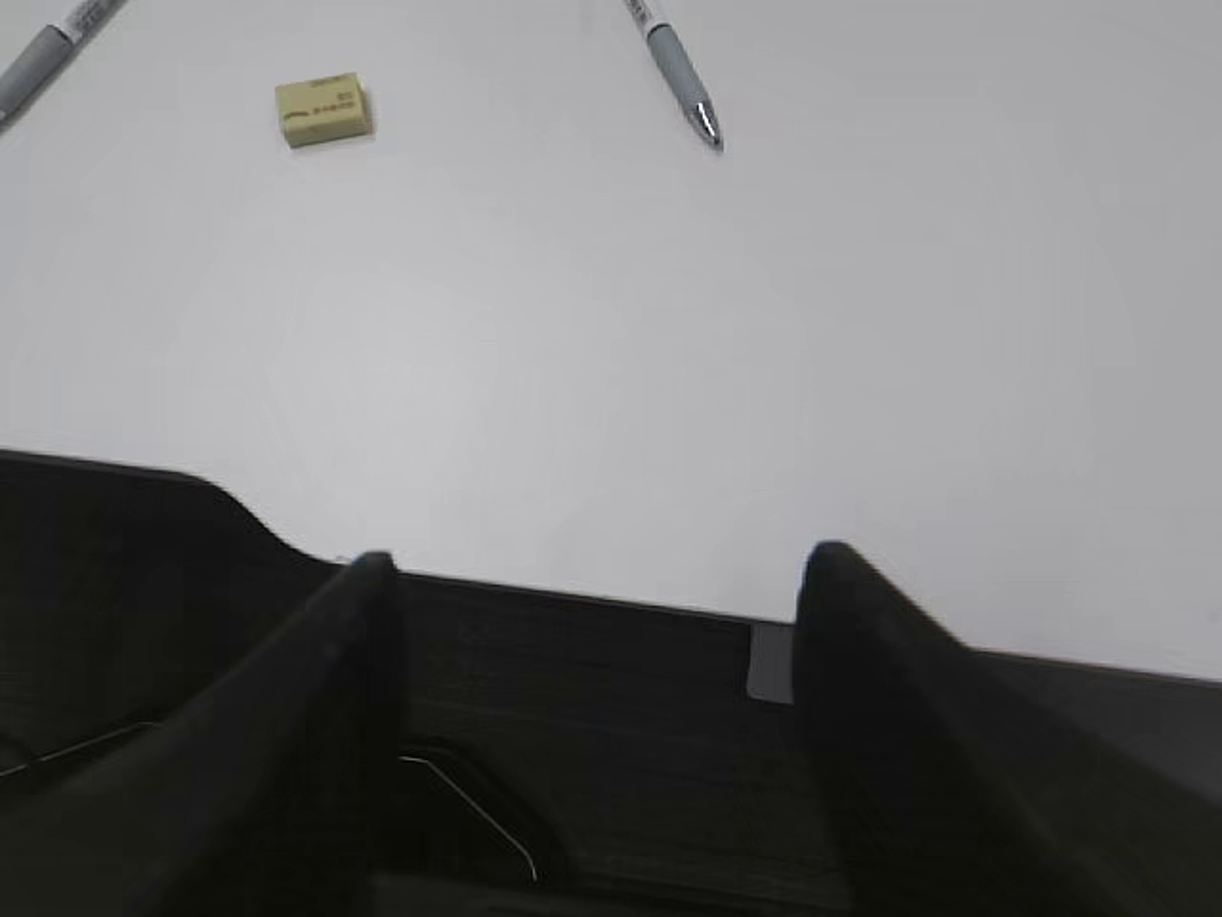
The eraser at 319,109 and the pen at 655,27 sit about 5.3in from each other.
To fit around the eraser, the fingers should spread 0.9in.
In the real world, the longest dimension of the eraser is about 1.3in.
